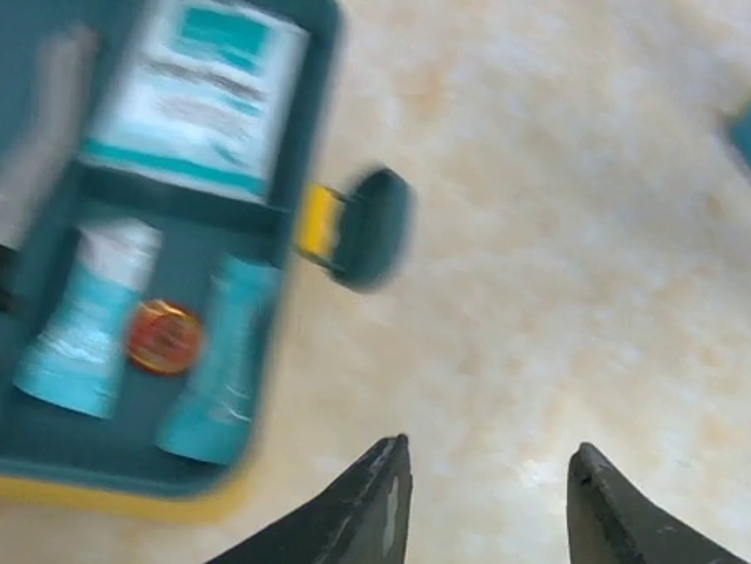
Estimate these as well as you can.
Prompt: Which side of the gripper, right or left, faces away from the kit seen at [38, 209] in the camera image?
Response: Right

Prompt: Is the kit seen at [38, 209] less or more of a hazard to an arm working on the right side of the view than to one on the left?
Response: Less

